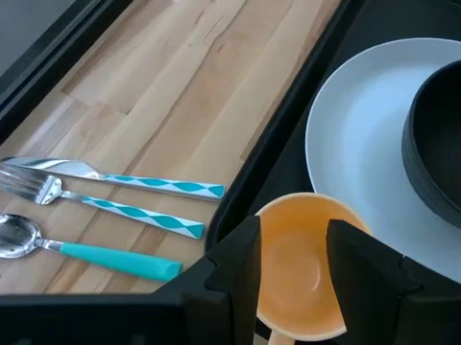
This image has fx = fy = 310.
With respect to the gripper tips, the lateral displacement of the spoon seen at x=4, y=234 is 246 mm to the left.
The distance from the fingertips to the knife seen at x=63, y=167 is 290 mm.
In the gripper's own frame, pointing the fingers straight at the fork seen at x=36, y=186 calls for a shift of 234 mm to the left and 57 mm down.
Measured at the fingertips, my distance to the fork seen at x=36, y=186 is 300 mm.
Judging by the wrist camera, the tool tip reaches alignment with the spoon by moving down.
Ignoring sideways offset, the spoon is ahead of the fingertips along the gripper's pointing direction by 144 mm.
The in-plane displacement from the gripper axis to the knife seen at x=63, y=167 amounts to 212 mm to the left and 42 mm down.
